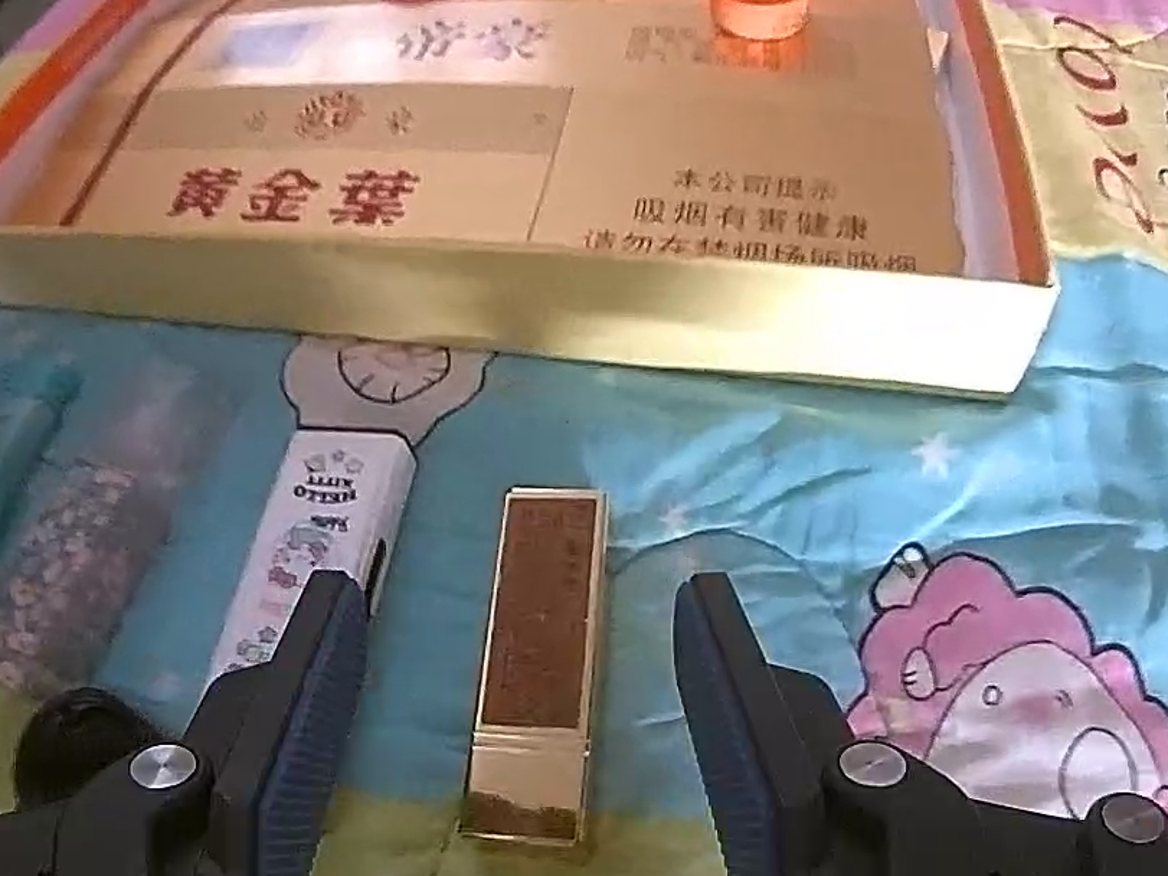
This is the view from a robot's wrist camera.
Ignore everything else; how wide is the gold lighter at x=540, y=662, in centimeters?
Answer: 1.8 centimeters.
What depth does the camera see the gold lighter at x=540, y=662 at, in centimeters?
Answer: 13.1 centimeters.
